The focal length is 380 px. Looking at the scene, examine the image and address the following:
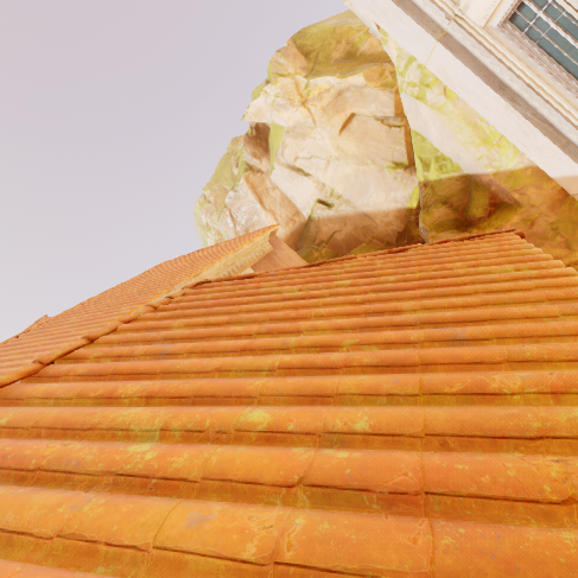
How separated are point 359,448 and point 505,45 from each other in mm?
7277

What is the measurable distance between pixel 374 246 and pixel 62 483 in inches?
665

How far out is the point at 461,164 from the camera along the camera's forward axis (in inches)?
428

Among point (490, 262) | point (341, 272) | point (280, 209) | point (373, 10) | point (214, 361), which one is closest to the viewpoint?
point (214, 361)

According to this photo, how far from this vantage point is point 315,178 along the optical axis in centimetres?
1848

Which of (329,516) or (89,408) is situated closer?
(329,516)

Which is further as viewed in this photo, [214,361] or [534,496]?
[214,361]

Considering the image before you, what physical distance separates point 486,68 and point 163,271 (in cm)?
1033

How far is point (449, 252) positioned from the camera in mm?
4096

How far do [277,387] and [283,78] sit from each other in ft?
56.9

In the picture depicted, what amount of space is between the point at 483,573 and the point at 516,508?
25cm

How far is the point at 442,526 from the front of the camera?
0.98 m

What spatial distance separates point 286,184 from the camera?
2055cm

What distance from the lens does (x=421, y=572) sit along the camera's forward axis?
89 centimetres

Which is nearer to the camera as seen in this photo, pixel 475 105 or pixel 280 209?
pixel 475 105

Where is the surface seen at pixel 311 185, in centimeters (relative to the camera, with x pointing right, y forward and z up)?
(117, 1887, 523)

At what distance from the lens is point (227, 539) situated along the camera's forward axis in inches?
42.8

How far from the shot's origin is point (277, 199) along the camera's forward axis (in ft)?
71.3

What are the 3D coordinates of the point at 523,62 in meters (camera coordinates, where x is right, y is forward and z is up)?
(3.90, 5.91, 3.77)

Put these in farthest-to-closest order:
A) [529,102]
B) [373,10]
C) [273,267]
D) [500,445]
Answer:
[273,267], [373,10], [529,102], [500,445]

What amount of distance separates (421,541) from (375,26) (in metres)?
13.7

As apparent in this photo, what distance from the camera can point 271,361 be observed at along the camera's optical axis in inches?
84.9

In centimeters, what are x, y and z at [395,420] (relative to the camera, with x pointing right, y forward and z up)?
(40, 142, -49)
